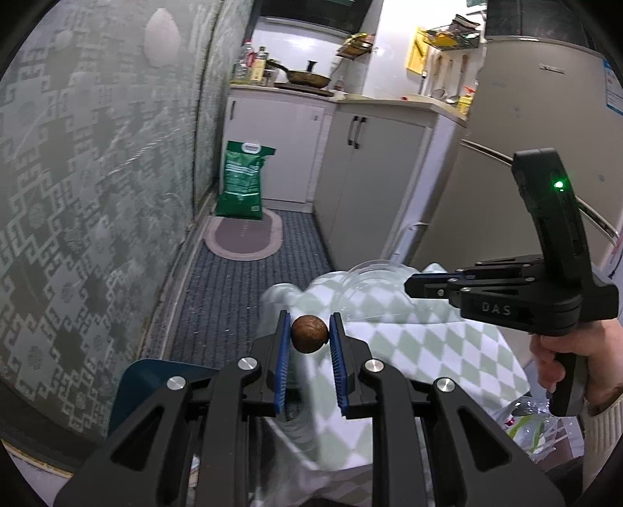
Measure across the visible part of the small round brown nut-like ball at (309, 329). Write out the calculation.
Actual size ≈ 2.0 cm
Endpoints: (309, 314), (309, 353)
Size in pixels = 353 − 314 = 39 px
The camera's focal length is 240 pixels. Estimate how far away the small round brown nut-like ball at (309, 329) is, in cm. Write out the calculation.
Distance = focal length × actual size / size in pixels = 240 × 2.0 / 39 = 12.3 cm
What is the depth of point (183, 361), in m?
0.571
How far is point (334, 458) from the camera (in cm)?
12.3
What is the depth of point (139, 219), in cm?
42.3
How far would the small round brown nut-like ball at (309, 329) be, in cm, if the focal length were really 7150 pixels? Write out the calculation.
Distance = focal length × actual size / size in pixels = 7150 × 2.0 / 39 = 366.7 cm
